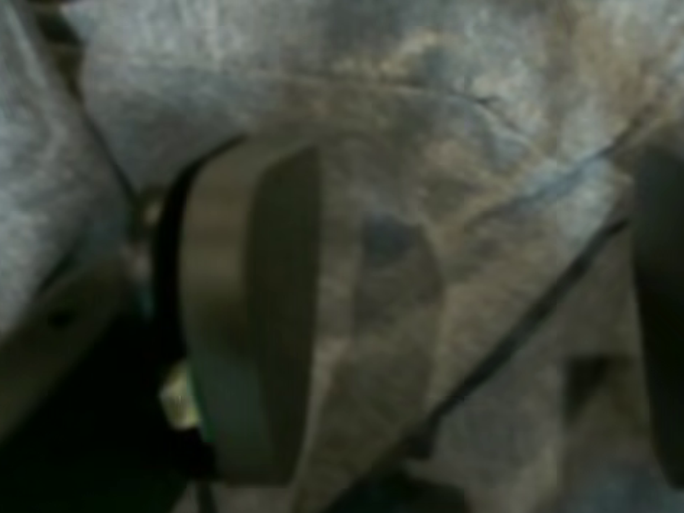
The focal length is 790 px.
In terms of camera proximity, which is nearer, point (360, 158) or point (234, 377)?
point (234, 377)

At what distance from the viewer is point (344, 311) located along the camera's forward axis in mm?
155

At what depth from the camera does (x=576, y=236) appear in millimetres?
140

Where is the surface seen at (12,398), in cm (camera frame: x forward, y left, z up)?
(7.4, 2.8, -1.2)

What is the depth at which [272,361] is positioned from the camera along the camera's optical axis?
0.309ft

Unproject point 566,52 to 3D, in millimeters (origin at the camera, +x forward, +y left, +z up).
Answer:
(140, -41, 37)

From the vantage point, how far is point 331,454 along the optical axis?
157 mm

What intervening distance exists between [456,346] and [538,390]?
0.018 metres

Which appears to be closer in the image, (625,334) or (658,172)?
(658,172)

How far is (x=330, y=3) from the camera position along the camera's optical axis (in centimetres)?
14.3

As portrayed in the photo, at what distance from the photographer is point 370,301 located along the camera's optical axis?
154 mm

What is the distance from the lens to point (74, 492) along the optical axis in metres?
0.078

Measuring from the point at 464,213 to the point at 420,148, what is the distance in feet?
0.048

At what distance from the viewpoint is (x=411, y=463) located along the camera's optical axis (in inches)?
6.18

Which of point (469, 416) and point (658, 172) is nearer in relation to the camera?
point (658, 172)

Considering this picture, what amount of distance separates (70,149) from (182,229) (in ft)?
0.236

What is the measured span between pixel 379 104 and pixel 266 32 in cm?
2.3

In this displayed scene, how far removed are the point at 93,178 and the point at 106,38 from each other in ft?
0.083

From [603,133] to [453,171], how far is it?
28mm

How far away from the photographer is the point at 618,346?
14.3cm

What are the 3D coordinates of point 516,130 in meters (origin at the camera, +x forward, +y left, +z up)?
(0.143, -0.032, 0.023)
